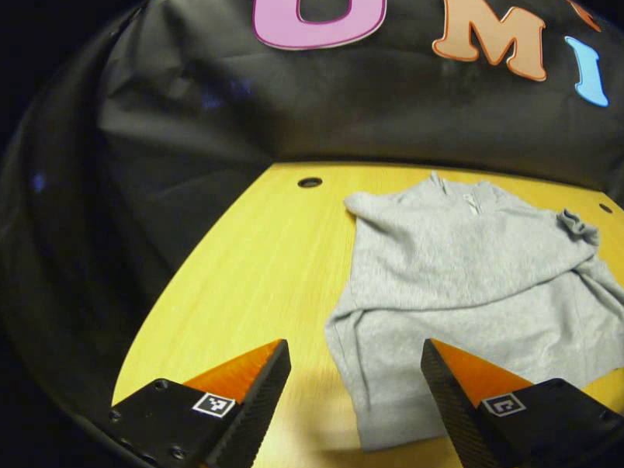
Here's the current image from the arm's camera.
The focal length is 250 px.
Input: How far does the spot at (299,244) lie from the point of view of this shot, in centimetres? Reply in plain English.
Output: Relative to the camera, the spot at (299,244) sits at a depth of 35.0 centimetres.
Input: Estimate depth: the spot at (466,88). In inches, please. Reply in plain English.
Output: From where the picture was taken, the spot at (466,88) is about 14.7 inches away.
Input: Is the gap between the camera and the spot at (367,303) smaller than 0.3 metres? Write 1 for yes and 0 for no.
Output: 1
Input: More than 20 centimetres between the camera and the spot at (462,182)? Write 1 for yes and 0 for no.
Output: 1
